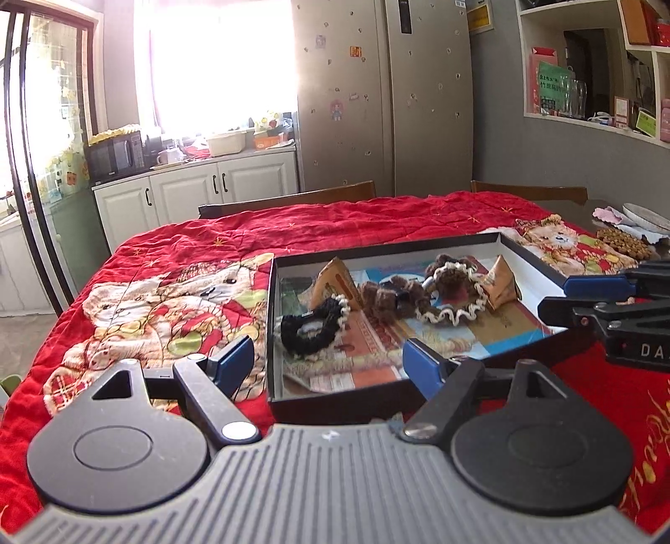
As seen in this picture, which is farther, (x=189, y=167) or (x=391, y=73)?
(x=189, y=167)

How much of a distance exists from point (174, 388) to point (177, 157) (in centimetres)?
195.0

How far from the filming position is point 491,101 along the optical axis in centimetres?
129.1

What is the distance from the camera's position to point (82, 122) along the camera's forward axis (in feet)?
4.862

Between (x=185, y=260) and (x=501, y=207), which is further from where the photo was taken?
(x=501, y=207)

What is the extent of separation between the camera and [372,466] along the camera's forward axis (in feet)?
0.161

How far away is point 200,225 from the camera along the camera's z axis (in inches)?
23.25

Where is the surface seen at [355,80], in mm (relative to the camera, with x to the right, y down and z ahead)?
(108, -850, 1246)

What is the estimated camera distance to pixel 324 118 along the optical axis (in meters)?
1.312

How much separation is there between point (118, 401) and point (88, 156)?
2.221 m

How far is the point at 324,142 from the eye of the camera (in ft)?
4.474

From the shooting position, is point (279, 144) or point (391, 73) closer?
point (391, 73)

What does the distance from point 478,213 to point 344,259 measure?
1.163ft

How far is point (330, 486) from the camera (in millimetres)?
44

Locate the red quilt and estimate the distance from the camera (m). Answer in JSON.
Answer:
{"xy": [176, 268], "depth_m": 0.439}

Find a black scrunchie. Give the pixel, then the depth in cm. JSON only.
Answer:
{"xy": [310, 324], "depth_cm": 28.1}

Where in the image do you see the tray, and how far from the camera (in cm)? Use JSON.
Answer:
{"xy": [532, 261], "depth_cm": 33.7}

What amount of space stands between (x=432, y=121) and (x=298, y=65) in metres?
0.701

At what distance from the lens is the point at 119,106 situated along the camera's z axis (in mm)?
1655

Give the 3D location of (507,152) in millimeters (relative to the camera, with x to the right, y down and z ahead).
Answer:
(861, -557, 1288)
